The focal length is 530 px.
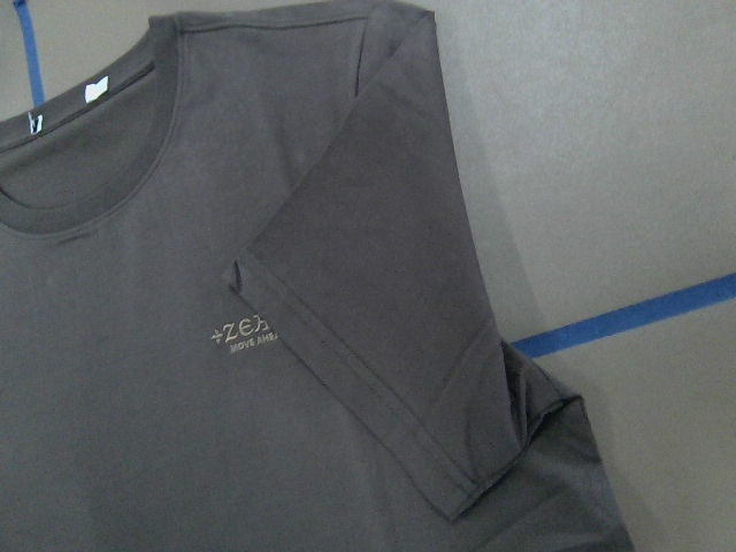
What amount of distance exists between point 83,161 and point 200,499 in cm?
22.6

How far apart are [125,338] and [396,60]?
22.5 cm

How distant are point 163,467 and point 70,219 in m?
0.170

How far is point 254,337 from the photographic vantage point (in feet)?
0.959

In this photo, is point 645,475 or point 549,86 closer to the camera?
point 645,475

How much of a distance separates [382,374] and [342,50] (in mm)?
180

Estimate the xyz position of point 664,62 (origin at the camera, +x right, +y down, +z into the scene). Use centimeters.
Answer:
(13.6, -9.8, 24.5)

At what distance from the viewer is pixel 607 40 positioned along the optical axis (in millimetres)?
254

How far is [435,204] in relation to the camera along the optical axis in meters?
0.269

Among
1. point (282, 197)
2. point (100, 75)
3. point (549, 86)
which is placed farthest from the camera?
point (100, 75)

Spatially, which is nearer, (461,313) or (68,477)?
(461,313)

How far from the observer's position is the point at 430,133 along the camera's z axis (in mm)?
274

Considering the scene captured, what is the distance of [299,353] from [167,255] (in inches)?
4.11

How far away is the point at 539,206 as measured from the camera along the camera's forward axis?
10.02 inches

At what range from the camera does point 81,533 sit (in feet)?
1.028

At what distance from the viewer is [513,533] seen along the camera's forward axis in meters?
0.241

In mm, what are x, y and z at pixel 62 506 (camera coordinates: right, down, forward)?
(-185, 140, 320)

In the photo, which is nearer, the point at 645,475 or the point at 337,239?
the point at 645,475

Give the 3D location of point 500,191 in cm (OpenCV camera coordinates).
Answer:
(6.4, -4.1, 26.1)

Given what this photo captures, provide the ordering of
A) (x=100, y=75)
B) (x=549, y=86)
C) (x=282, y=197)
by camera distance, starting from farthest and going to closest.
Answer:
(x=100, y=75), (x=282, y=197), (x=549, y=86)

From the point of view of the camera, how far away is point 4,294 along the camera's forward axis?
355 mm

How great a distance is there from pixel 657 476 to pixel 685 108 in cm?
16.3

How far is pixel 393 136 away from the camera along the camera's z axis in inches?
11.05
